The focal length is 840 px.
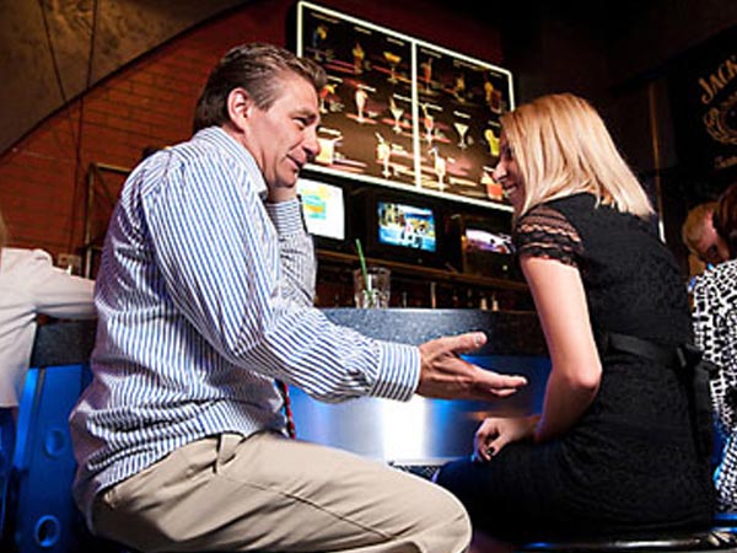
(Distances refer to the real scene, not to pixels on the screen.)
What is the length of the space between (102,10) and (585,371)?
3971 mm

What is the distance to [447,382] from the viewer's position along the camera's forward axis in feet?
3.61

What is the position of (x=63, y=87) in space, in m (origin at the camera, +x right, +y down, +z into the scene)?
(-1.56, -0.97, 4.30)

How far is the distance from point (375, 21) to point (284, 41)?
0.73m

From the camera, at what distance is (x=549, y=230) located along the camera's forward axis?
1.35m

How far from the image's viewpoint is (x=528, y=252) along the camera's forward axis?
1.33m

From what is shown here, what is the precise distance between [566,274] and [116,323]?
0.67 metres

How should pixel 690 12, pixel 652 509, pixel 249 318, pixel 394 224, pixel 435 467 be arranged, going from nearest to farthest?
pixel 249 318 < pixel 652 509 < pixel 435 467 < pixel 394 224 < pixel 690 12

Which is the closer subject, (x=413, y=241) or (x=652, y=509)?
(x=652, y=509)

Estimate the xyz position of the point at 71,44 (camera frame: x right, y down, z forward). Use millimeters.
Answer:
(-1537, -1200, 4348)

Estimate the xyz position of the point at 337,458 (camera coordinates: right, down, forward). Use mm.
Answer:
(-41, 236, 1086)

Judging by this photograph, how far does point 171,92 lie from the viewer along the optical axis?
15.4 feet

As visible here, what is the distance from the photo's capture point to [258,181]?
1277 millimetres

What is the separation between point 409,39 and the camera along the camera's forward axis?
16.6 ft

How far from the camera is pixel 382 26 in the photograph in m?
5.09

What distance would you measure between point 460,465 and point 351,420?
1.16 feet

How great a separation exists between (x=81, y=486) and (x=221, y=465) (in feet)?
0.79

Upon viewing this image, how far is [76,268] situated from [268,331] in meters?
3.36

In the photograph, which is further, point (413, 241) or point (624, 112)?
point (624, 112)

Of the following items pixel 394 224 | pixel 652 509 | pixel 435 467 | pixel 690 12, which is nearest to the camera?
pixel 652 509

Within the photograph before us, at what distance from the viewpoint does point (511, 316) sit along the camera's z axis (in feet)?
5.82

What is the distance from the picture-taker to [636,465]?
128 cm

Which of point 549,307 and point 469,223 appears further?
point 469,223
